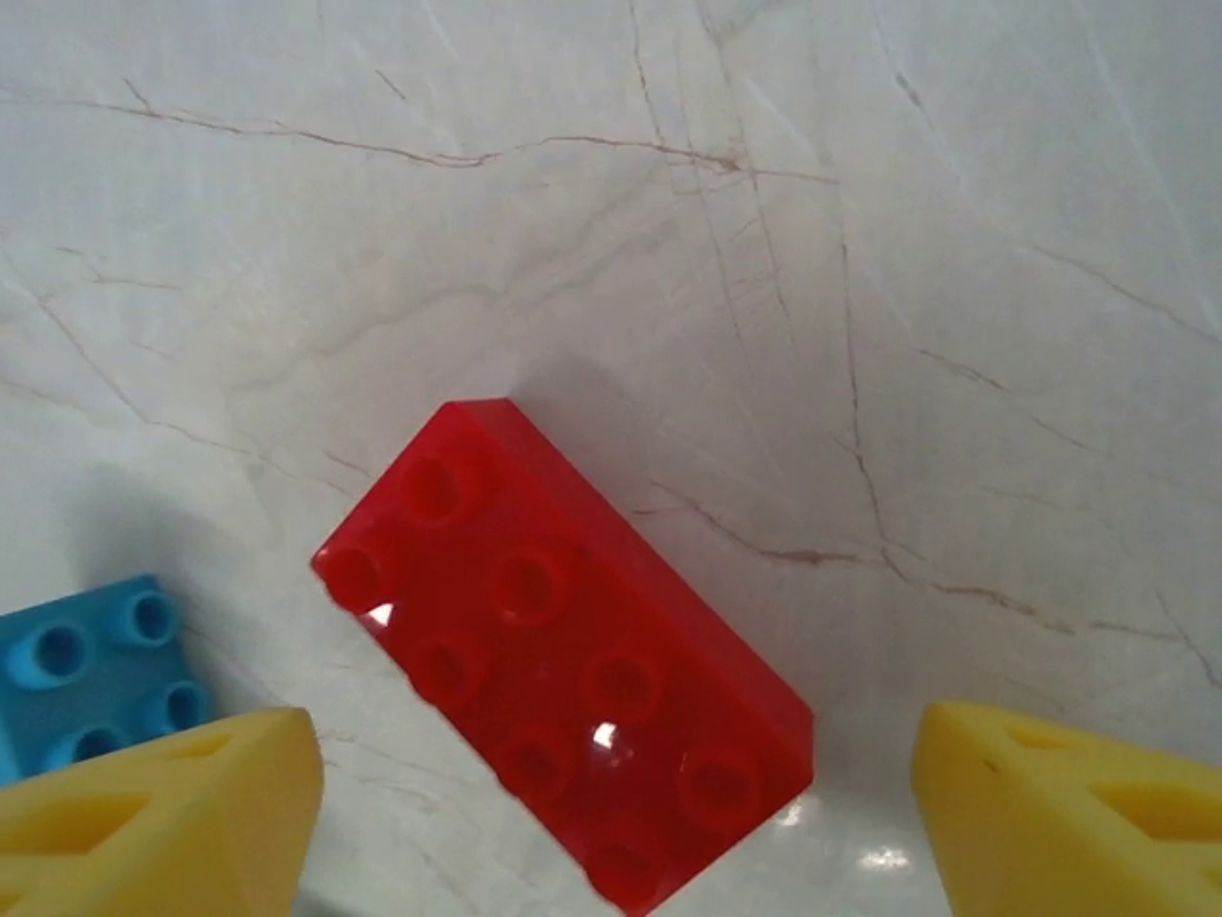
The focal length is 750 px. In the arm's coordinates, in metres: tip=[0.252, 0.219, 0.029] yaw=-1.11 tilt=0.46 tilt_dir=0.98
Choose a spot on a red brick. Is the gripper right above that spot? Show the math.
Red brick: at (564, 677)
Going straight down, the gripper lands at: (614, 744)
Offset right in the image ≈ -0.005 m
Offset up in the image ≈ 0.009 m
Image right, in the arm's axes = (cos(yaw), sin(yaw)) = (cos(-1.11), sin(-1.11)) = (0.445, -0.896)
Image up, in the arm's axes = (-sin(yaw), cos(yaw)) = (0.896, 0.445)
Move = offset right × image right + offset up × image up = -0.005 × (0.445, -0.896) + 0.009 × (0.896, 0.445) = (0.006, 0.008) m
New position = tip + move = (0.252, 0.219) + (0.006, 0.008) = (0.258, 0.227) m
Length of the move = √(0.006² + 0.008²) = 0.010 m
Lined up (within 0.02 m)? 0.010 < 0.02, so yes
